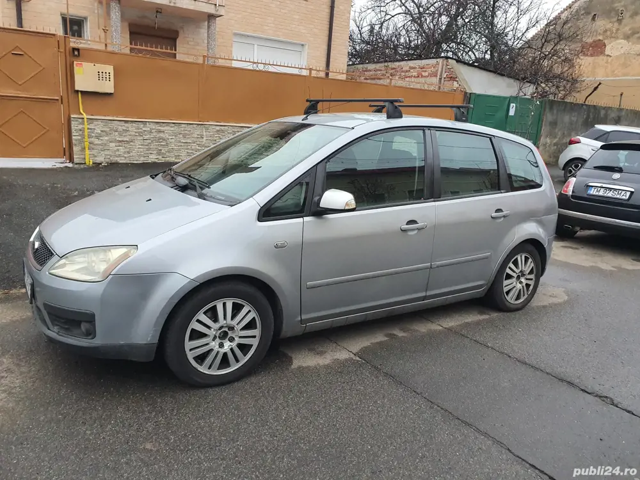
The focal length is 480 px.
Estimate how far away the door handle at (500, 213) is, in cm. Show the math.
Endpoints: (490, 214), (509, 214)
Real size ~ 14.6 cm
Apparent size = 509 - 490 = 19 px
Depth = focal length * real size / apparent size = 480 * 14.6 / 19 = 368.8 cm
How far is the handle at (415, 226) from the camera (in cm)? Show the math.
Endpoints: (400, 228), (427, 225)
Real size ~ 18.1 cm
Apparent size = sqrt((427 - 400)**2 + (228 - 225)**2) = 27 px
Depth = focal length * real size / apparent size = 480 * 18.1 / 27 = 321.8 cm
